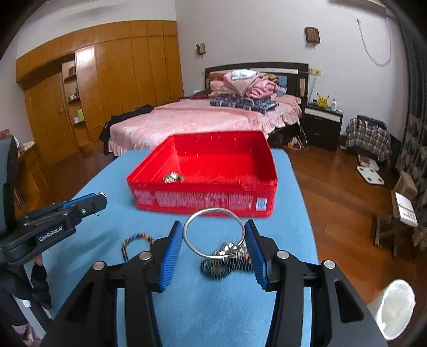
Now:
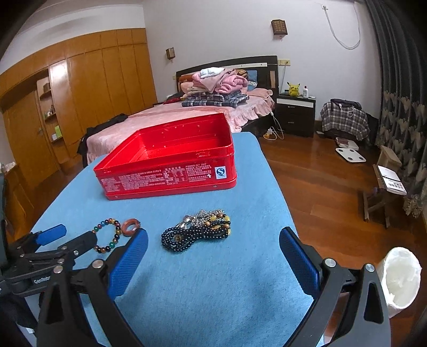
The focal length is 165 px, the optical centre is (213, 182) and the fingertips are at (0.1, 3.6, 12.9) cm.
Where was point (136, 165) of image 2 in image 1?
[177, 186]
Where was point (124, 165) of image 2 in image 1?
[163, 183]
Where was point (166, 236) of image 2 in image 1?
[206, 266]
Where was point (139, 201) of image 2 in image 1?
[173, 218]
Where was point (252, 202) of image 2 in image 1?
[285, 234]
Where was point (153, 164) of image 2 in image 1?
[195, 188]
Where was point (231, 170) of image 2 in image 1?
[271, 202]
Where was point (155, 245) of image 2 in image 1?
[193, 269]
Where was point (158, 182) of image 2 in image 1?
[198, 204]
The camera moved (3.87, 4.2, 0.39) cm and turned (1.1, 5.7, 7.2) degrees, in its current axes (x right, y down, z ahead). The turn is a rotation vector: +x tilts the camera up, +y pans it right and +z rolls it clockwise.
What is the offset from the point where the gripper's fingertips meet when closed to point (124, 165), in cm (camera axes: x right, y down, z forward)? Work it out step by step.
Match in image 1: (163, 183)
Lens distortion: too large to triangulate
Depth by eye ≈ 21.9 cm
Right of the camera ≈ -13.3 cm
Down from the camera ≈ -2.5 cm
Offset = (right, down, depth) − fingertips = (-13.3, -2.5, 21.9) − (0.1, 3.6, 12.9) = (-13.4, -6.1, 9.0) cm
If I closed now, would that point be between the fingertips? no
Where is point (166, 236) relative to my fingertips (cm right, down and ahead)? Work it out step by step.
Match in image 1: (206, 266)
Lens distortion: too large to triangulate
Depth by eye ≈ 17.2 cm
Right of the camera ≈ -5.3 cm
Down from the camera ≈ 6.1 cm
Offset = (right, down, depth) − fingertips = (-5.3, 6.1, 17.2) − (0.1, 3.6, 12.9) = (-5.4, 2.5, 4.3) cm
If I closed now, would that point be between the fingertips? no
